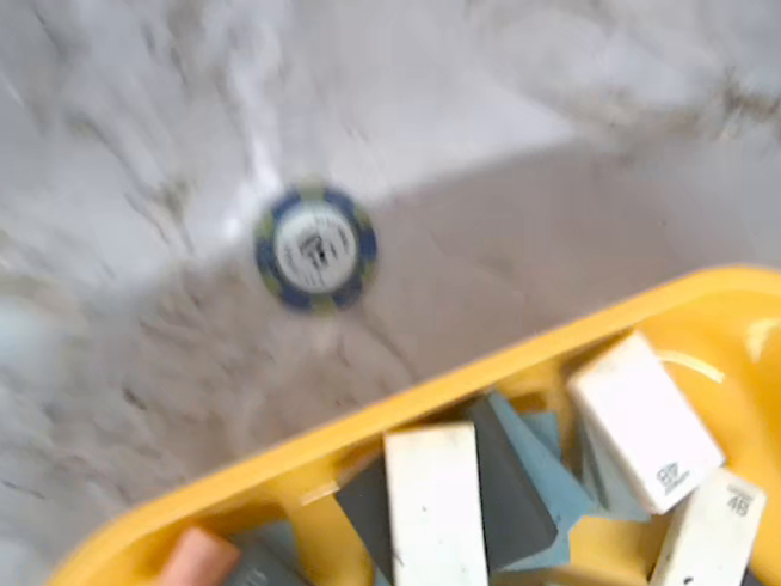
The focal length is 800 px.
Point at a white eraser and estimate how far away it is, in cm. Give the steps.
Position in the image: (430, 456)
Edges: (390, 523), (480, 515)
Span in pixels = sqrt((480 - 390)**2 + (523 - 515)**2) = 90 px
Physical span ~ 2.4 cm
Depth = focal length * physical span / span in pixels = 800 * 2.4 / 90 = 21.3 cm
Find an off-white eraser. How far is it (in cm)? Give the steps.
Position in the image: (653, 431)
Edges: (606, 451), (684, 398)
Span in pixels = sqrt((684 - 606)**2 + (451 - 398)**2) = 94 px
Physical span ~ 2.7 cm
Depth = focal length * physical span / span in pixels = 800 * 2.7 / 94 = 23.0 cm
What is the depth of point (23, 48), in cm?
26.5
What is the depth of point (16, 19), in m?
0.27
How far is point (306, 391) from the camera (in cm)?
26.1
